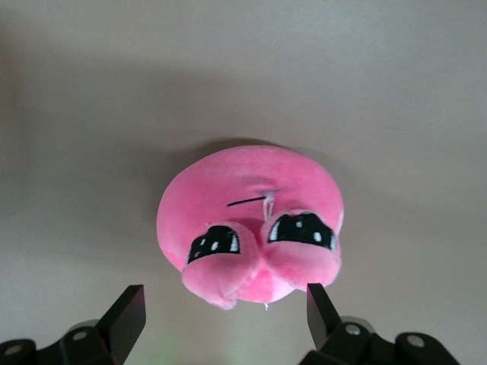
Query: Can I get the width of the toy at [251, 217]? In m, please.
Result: The width of the toy at [251, 217] is 0.179 m.
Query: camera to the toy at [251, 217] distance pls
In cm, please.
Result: Along the camera's viewing axis, the toy at [251, 217] is 22.8 cm out.
